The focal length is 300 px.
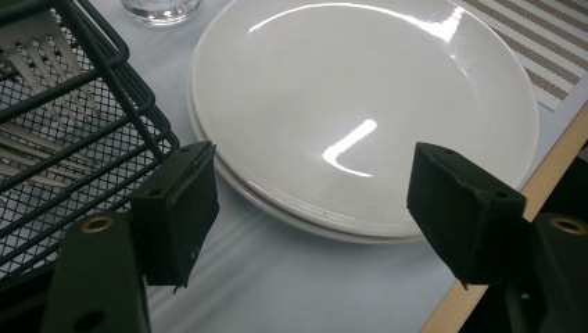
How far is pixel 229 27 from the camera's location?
0.646ft

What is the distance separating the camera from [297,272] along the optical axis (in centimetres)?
14.6

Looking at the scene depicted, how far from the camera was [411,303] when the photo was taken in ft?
0.469

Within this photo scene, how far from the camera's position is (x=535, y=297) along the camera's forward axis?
2.42 inches

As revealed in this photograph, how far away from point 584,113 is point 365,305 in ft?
0.702

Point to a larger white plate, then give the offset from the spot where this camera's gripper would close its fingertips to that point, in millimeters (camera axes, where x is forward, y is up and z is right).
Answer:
[361,90], offset (85, 51, 34)

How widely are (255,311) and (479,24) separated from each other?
0.761 ft

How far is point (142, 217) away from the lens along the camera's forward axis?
6.8cm

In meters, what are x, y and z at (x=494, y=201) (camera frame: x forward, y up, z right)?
(0.069, -0.008, 0.046)

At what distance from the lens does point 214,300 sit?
138 mm

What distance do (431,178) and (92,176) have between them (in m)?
0.108

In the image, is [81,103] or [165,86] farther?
[165,86]

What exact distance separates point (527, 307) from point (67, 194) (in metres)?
0.128

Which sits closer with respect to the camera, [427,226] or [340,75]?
[427,226]

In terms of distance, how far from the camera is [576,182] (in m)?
0.198

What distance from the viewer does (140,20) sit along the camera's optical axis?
216mm

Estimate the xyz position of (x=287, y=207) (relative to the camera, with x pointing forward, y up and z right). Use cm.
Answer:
(13.6, -1.8, -0.3)

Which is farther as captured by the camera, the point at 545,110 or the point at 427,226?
the point at 545,110
